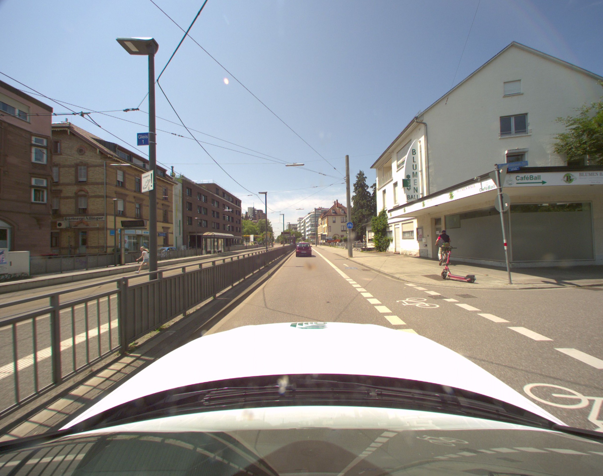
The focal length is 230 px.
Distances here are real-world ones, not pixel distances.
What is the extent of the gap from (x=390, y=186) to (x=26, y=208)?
32088 mm

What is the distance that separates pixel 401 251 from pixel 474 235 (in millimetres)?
8952

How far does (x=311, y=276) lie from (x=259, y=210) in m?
38.7

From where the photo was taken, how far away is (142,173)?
3.70 metres

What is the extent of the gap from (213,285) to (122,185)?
3289 centimetres

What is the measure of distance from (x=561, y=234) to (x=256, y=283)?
12796 millimetres

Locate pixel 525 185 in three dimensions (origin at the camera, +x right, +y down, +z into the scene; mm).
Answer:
(7226, -1657, 7403)

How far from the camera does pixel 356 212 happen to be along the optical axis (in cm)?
4675

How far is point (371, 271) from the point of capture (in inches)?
468

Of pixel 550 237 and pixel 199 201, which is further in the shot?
pixel 199 201

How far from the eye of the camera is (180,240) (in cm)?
4274

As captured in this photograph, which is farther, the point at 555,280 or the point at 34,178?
the point at 34,178

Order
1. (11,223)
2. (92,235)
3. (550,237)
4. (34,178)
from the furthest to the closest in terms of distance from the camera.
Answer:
(92,235)
(34,178)
(11,223)
(550,237)

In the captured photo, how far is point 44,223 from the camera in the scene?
1991 cm

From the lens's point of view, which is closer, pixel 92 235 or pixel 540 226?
pixel 540 226

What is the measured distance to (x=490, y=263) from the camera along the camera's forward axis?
10.6m

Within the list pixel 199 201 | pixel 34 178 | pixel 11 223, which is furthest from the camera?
pixel 199 201

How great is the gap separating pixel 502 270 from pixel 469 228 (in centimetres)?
331

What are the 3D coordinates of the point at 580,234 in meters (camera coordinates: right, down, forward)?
(11.59, -0.09, 9.53)

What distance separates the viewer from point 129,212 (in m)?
30.2

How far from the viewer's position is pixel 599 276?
24.4 ft

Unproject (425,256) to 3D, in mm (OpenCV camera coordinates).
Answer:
(8618, 1452, 16275)

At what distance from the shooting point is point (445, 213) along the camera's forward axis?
45.5ft
